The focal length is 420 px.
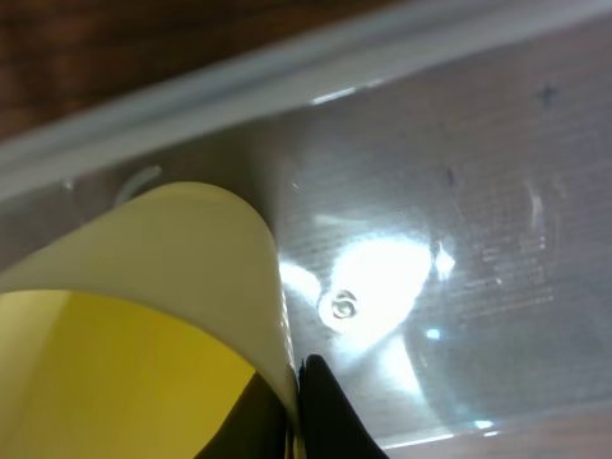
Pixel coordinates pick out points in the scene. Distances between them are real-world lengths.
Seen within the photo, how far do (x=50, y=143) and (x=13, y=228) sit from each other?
0.127 ft

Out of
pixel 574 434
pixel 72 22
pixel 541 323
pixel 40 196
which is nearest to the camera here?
pixel 72 22

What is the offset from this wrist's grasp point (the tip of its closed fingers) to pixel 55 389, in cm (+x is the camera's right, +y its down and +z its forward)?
(-5.6, 0.4, 0.3)

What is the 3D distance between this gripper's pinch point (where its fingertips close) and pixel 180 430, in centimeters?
3.7

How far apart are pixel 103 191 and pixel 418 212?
112mm

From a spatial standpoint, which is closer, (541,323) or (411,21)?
(411,21)

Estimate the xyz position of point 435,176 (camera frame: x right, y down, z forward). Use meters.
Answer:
(0.044, -0.018, 0.144)

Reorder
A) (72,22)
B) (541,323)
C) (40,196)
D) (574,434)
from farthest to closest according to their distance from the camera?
(574,434)
(541,323)
(40,196)
(72,22)

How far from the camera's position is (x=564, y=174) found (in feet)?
0.47

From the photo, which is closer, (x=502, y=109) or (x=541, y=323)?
(x=502, y=109)

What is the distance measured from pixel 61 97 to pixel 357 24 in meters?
0.10

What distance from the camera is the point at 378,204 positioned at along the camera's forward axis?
14.7 cm

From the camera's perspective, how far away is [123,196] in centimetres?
14.5

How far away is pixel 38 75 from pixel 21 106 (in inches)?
0.50

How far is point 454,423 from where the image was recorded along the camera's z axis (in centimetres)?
18.8

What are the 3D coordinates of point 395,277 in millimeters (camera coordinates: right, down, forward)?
(34, 18, 158)

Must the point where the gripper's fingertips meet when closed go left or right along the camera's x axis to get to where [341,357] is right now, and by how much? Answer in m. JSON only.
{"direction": "right", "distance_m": 0.019}

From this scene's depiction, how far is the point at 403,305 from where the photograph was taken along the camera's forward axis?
0.535 ft

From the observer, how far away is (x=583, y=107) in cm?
13.6

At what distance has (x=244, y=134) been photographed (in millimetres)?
137

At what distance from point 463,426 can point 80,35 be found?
0.705 feet

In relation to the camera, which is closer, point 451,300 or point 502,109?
point 502,109

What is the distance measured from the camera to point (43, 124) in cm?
13.5

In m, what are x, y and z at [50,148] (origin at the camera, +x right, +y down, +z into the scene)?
(-0.088, -0.028, 0.138)

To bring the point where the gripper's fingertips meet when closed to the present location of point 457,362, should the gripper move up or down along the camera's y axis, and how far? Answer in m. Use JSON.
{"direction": "down", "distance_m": 0.021}

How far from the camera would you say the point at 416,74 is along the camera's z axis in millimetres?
131

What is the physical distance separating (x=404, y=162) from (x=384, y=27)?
42 millimetres
